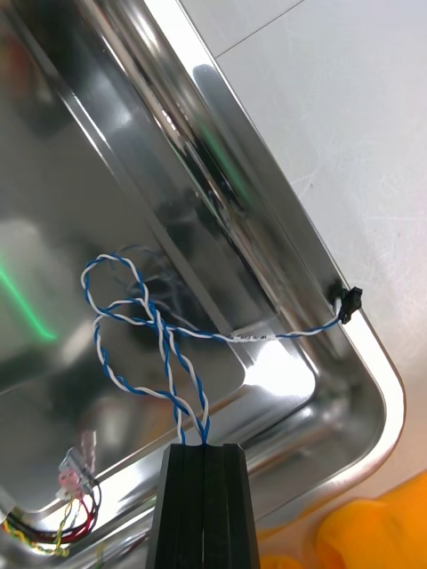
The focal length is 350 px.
Q1. what depth is the point at column 393, row 248 at
A1. 17.2 cm

Q2. Let me know the depth of the point at column 169, row 334.
A2. 17.4 cm

Q3. Tell me which of the point at column 190, row 168 and the point at column 340, row 520 is more distant from the lens.
A3. the point at column 340, row 520

Q4. Kindly provide the distance between the point at column 190, row 168 and the point at column 282, row 446.
A4. 14.7 cm

Q5. What's the z-distance of the point at column 156, row 188 from the camera?
A5. 16.1 cm

Q6. How far is the point at column 169, row 334 from the point at column 156, row 188?
A6. 7.1 cm

Q7. What depth would a depth sensor at the camera report for the point at column 282, row 446?
A7. 18.2 cm

